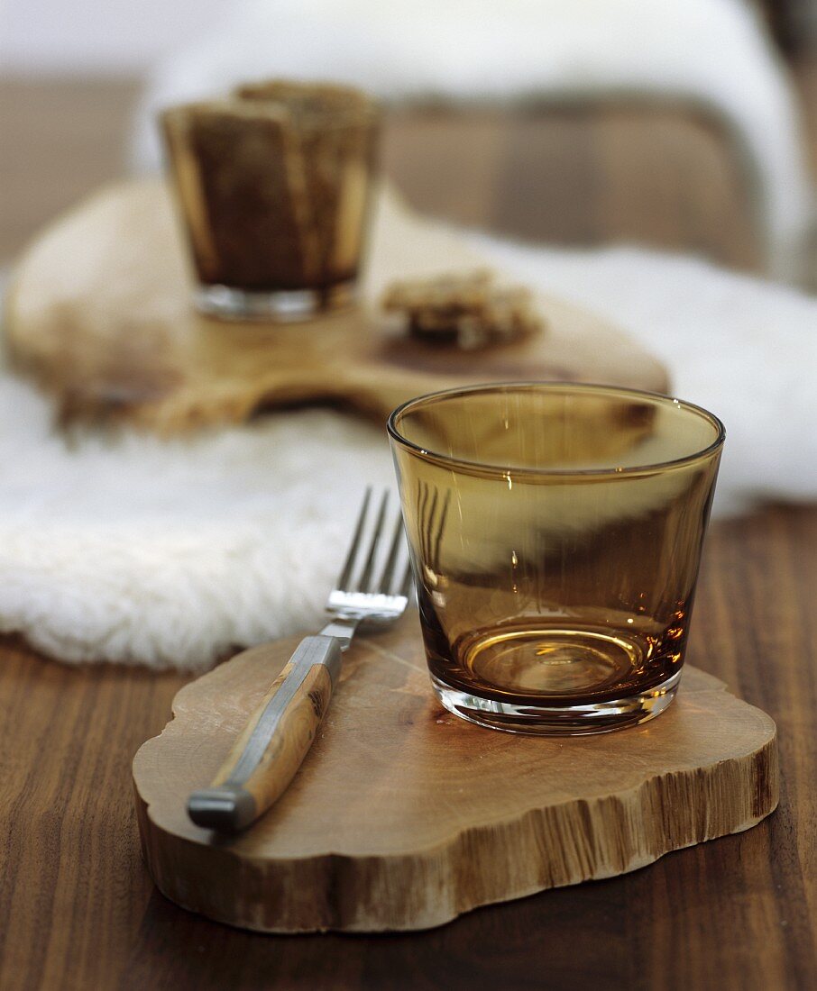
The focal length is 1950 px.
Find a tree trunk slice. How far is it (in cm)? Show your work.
Pixel: (224, 368)
Endpoints: (11, 309), (660, 364)
Span in pixels = √((660 - 11)² + (364 - 309)²) = 651 px
Physical span ≈ 28.4 cm
Depth = focal length · physical span / span in pixels = 1950 · 28.4 / 651 = 85.1 cm
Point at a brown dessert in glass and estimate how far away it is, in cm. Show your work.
Pixel: (275, 195)
Endpoints: (267, 318), (280, 80)
Span in pixels = √((280 - 267)² + (318 - 80)²) = 238 px
Physical span ≈ 11.0 cm
Depth = focal length · physical span / span in pixels = 1950 · 11.0 / 238 = 90.1 cm
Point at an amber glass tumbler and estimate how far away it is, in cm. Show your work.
Pixel: (555, 547)
Endpoints: (546, 384), (564, 731)
Span in pixels = √((564 - 546)² + (731 - 384)²) = 347 px
Physical span ≈ 9.5 cm
Depth = focal length · physical span / span in pixels = 1950 · 9.5 / 347 = 53.4 cm
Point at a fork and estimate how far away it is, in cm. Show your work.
Pixel: (307, 683)
Endpoints: (217, 829), (401, 522)
Span in pixels = √((401 - 217)² + (829 - 522)²) = 358 px
Physical span ≈ 9.4 cm
Depth = focal length · physical span / span in pixels = 1950 · 9.4 / 358 = 51.2 cm
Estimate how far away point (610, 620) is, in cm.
53.0
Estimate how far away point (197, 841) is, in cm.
47.6
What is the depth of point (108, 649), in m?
0.62
